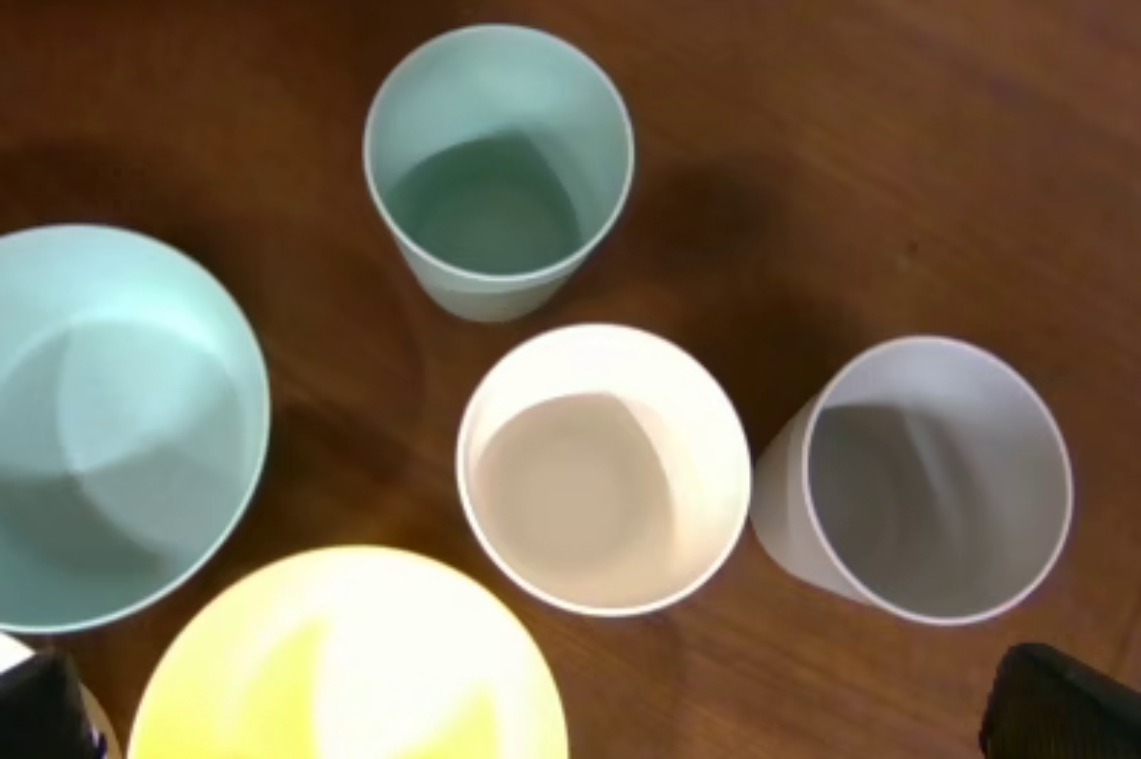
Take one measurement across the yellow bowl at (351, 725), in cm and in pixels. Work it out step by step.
Physical size ≈ 11.7 cm
Opposite edges: (137, 716), (563, 716)
Size in the image = 563 - 137 = 426 px
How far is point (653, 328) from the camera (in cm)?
34.6
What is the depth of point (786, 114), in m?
0.372
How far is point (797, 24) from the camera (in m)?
0.382
